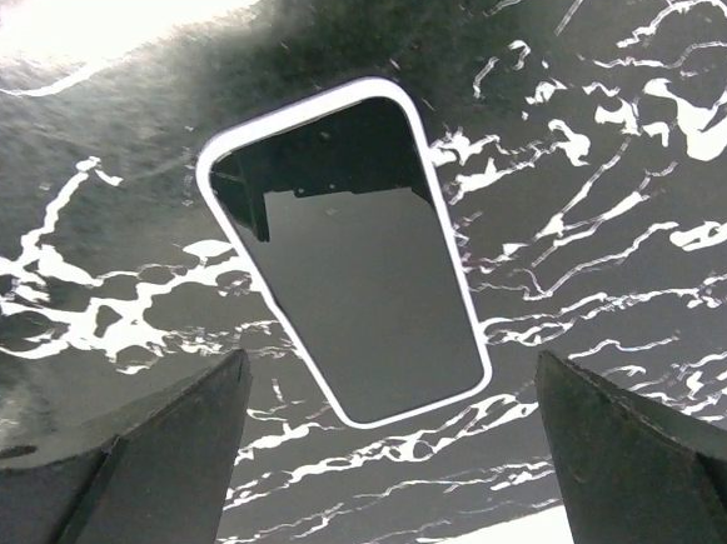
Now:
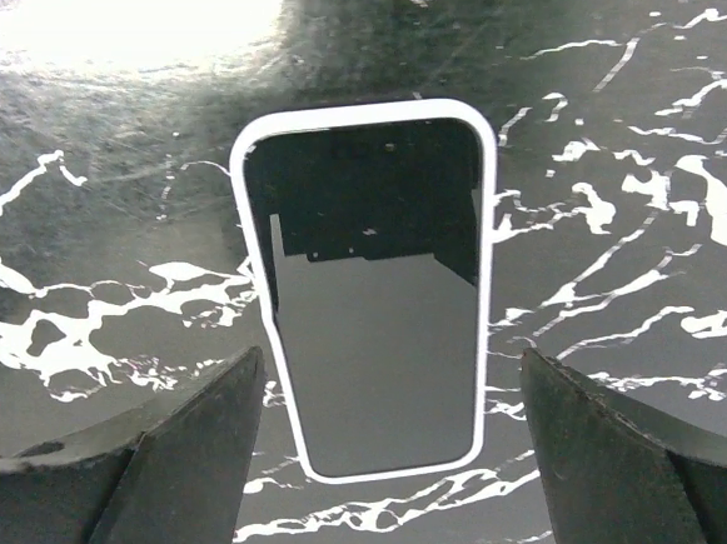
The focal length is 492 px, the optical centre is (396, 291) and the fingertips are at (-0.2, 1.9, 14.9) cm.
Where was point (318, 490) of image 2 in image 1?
[356, 432]
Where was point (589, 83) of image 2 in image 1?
[549, 27]
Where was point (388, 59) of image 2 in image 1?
[364, 34]
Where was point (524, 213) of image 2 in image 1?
[506, 155]
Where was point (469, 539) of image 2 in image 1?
[500, 460]
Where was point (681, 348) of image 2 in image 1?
[672, 261]
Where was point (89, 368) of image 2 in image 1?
[146, 343]
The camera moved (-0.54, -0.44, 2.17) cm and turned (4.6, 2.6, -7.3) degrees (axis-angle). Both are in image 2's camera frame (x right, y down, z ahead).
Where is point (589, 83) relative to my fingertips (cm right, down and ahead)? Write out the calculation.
Same point in image 1: (549, 27)
Lens distortion: small
Without the rotation = (549, 27) rotated by (-4.6, -2.6, 7.3) degrees = (548, 98)
Parallax in x = 548 - 589 = -41 px
Pixels from centre = 548 - 396 = 152 px
Depth = (focal length · move right - pixels from centre · move ahead) / parallax = (492 · (-0.54) - 152 · 2.17) / (-41) = (-265.68 - 329.84) / (-41) = -595.52 / (-41) = 14.5 cm
Right of the camera = (x - centre x) · depth / focal length = (589 - 396) · 14.5 / 492 = 5.7 cm
Down from the camera = (y - centre y) · depth / focal length = (83 - 291) · 14.5 / 492 = -6.1 cm
Offset = (right, down, depth) - fingertips = (5.7, -6.1, 14.5) - (-0.2, 1.9, 14.9) = (5.9, -8.0, -0.4) cm
Is that point where the fingertips would close? no
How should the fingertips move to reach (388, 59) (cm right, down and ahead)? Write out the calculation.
Same point in image 1: (364, 34)
Lens distortion: small
Without the rotation = (364, 34) rotated by (-4.6, -2.6, 7.3) degrees = (373, 78)
Parallax in y = 78 - 59 = 19 px
Pixels from centre = 78 - 291 = -213 px
Depth = (focal length · move down - pixels from centre · move ahead) / parallax = (492 · (-0.44) - (-213) · 2.17) / 19 = (-216.48 - (-462.21)) / 19 = 245.73 / 19 = 12.9 cm
Right of the camera = (x - centre x) · depth / focal length = (388 - 396) · 12.9 / 492 = -0.2 cm
Down from the camera = (y - centre y) · depth / focal length = (59 - 291) · 12.9 / 492 = -6.1 cm
Offset = (right, down, depth) - fingertips = (-0.2, -6.1, 12.9) - (-0.2, 1.9, 14.9) = (0.0, -8.0, -2.0) cm
Is that point where the fingertips would close? no
